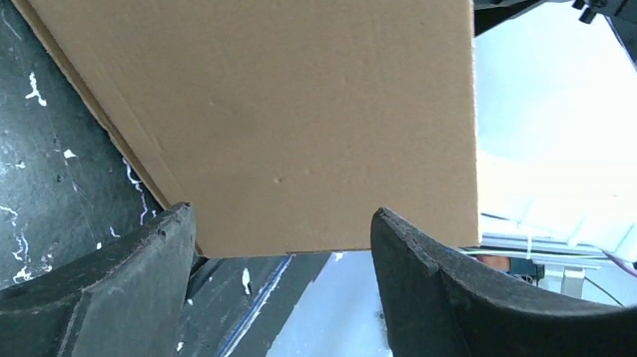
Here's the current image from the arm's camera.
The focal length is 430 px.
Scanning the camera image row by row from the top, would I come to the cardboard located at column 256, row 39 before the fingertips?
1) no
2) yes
2
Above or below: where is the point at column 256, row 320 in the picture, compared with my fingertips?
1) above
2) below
2
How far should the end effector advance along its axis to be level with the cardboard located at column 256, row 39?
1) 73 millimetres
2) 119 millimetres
1
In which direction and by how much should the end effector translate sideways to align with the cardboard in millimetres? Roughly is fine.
11 millimetres to the left.
